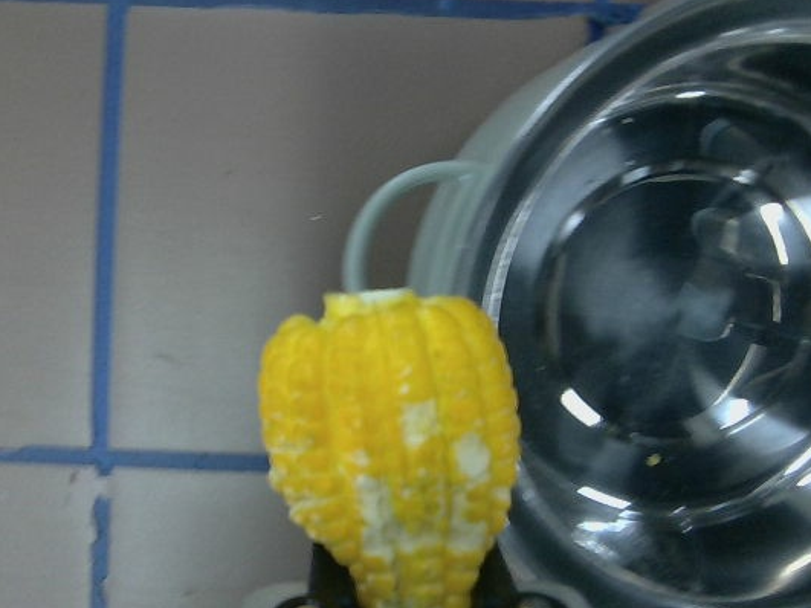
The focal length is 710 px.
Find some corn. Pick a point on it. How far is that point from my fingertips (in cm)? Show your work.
Where the fingertips would meet: pixel (398, 553), depth: about 16.0 cm
Corn: pixel (391, 422), depth: about 12.3 cm
Ahead = object depth - fingertip depth = 12.3 - 16.0 = -3.7 cm
Right of the fingertips: about -0.4 cm
Down from the fingertips: about -3.6 cm
Distance = sqrt(ahead^2 + right^2 + down^2) = sqrt((-3.7)^2 + (-0.4)^2 + (-3.6)^2) = 5.2 cm
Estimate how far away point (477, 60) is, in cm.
34.1
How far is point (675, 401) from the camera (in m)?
0.319
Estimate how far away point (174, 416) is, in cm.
35.8
